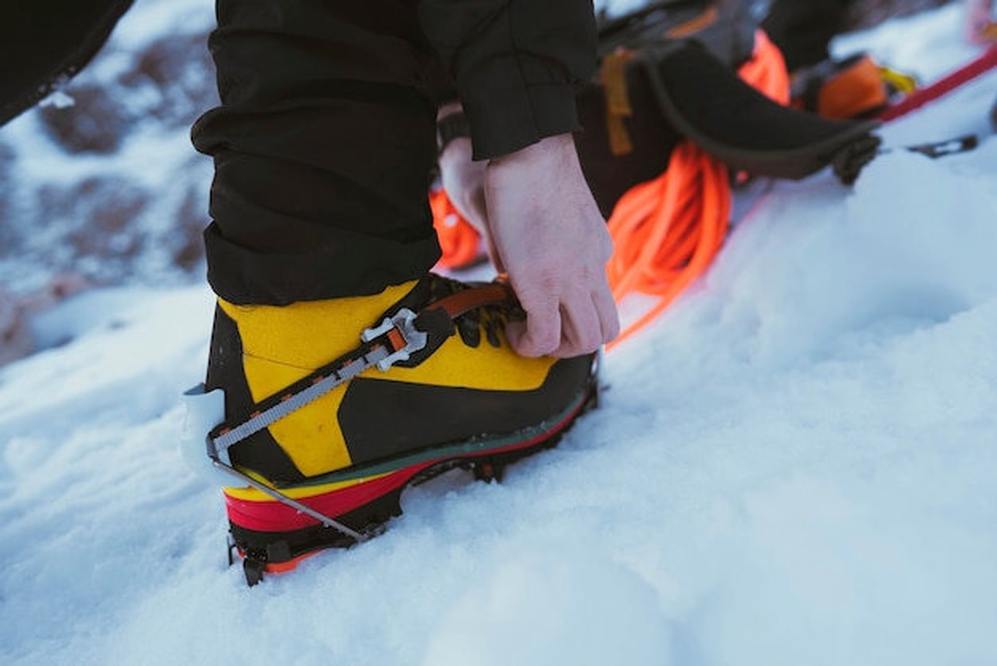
* **camera-to-metal buckle seen at (403,330) distance (cm):** 59
* **the metal buckle seen at (403,330) width, estimated (cm):** 3
* **the yellow mountaineering boot camera distance (cm):** 59
